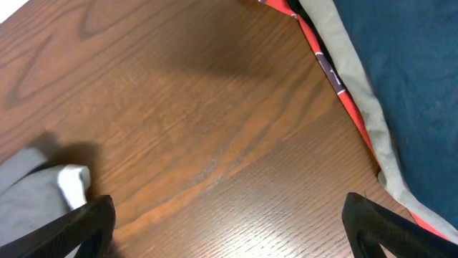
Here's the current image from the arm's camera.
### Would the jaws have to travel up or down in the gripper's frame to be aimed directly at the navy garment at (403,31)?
Up

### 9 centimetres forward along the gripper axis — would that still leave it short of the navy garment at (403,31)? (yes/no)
Yes

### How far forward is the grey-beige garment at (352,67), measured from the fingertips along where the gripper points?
14.2 centimetres

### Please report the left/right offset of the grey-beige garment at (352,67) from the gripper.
Right by 11.3 centimetres

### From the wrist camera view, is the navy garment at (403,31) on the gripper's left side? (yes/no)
No

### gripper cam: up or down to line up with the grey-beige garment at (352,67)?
Up

